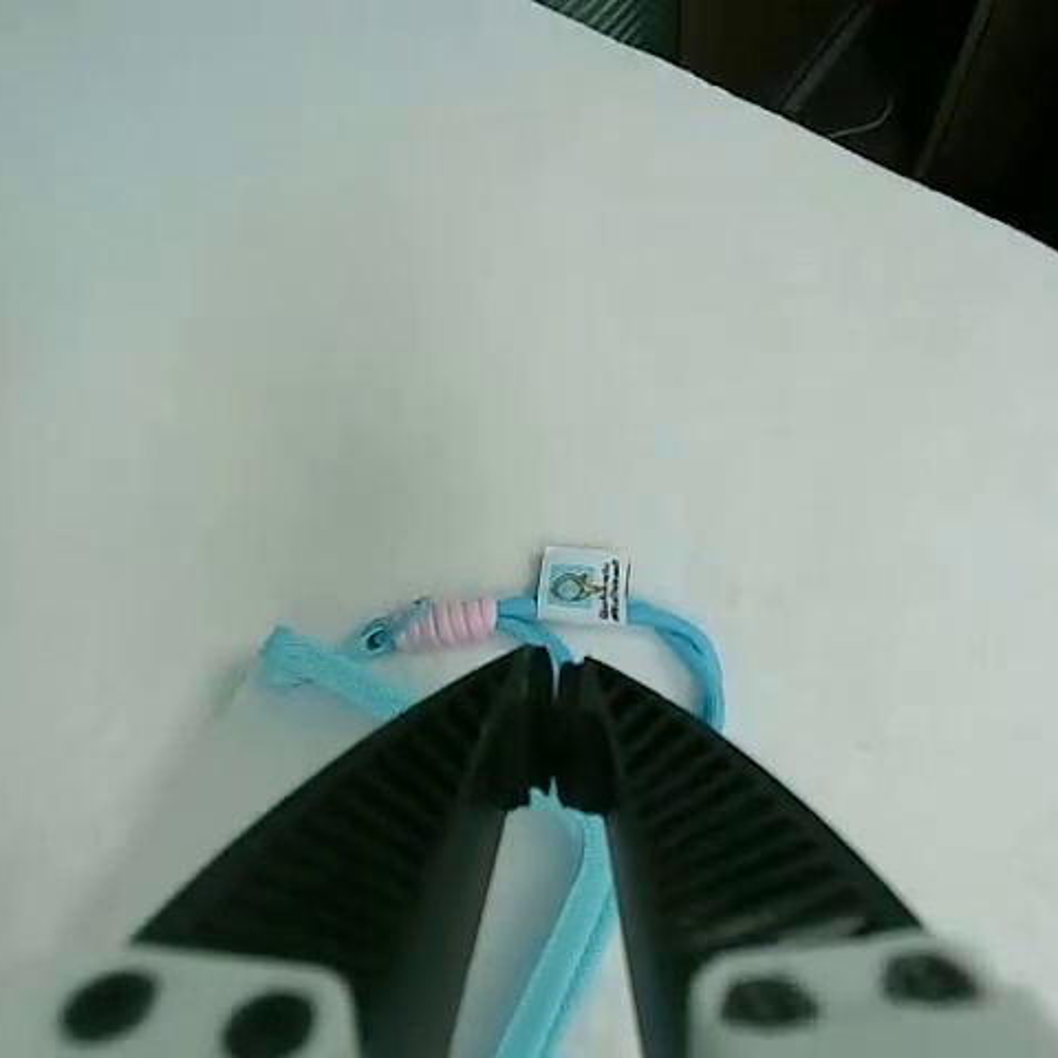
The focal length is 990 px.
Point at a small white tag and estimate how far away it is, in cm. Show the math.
Location: (585, 585)
Edge pixels: (538, 584), (627, 587)
Span in pixels = √((627 − 538)² + (587 − 584)²) = 89 px
Actual span ≈ 2.9 cm
Depth = focal length × actual span ÷ span in pixels = 990 × 2.9 ÷ 89 = 32.3 cm
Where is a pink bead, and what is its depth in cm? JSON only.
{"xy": [457, 622], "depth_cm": 32.4}
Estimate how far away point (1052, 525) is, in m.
0.333
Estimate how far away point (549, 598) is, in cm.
32.7
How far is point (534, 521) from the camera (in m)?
0.338
